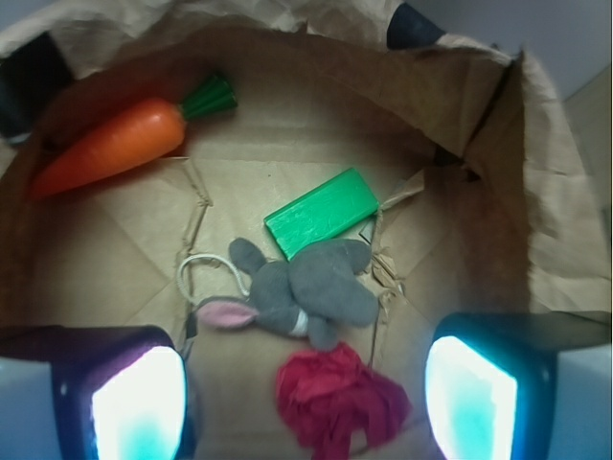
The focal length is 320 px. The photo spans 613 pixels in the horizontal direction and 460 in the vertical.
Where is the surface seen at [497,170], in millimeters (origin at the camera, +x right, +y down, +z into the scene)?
(82, -26, 122)

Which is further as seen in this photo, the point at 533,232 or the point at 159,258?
the point at 159,258

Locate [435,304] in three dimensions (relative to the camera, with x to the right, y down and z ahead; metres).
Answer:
(0.083, 0.040, 0.181)

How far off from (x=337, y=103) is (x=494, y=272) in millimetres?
133

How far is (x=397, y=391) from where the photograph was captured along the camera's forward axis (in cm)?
13.4

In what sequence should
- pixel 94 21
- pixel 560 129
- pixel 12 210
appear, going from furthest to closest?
1. pixel 12 210
2. pixel 94 21
3. pixel 560 129

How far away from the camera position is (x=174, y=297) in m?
0.17

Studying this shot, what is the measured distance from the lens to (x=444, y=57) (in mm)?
101

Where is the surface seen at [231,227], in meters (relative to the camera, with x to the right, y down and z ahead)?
(-0.035, -0.004, 0.183)

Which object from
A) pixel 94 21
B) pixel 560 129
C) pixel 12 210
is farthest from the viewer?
pixel 12 210

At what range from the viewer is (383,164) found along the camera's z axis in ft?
0.64

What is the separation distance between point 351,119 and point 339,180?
4.2cm

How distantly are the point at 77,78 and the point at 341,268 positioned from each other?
0.13 metres

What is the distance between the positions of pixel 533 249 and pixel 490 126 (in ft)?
0.16

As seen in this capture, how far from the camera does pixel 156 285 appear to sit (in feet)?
0.56

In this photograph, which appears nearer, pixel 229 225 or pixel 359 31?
pixel 359 31

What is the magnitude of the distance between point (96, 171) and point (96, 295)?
6.7 centimetres

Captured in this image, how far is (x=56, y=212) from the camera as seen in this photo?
0.17 meters

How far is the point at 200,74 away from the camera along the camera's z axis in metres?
0.16

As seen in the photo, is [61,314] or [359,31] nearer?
[359,31]

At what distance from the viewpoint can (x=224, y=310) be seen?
14.5cm

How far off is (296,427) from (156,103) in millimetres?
178

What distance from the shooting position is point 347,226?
0.575ft
